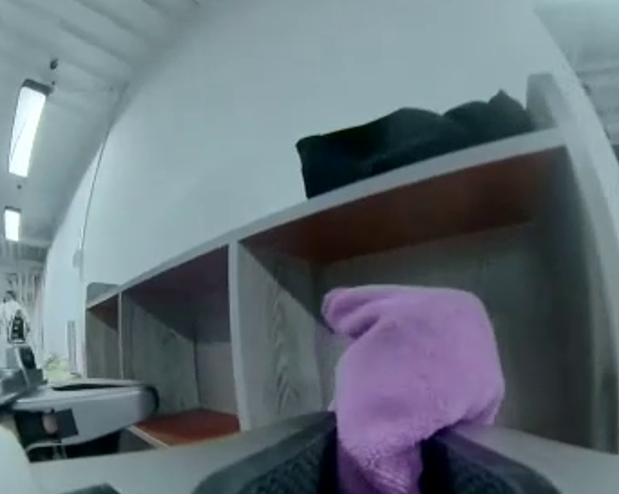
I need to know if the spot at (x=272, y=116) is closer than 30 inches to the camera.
Yes.
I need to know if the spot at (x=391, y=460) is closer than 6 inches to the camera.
Yes.
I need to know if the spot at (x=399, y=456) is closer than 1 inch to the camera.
No.
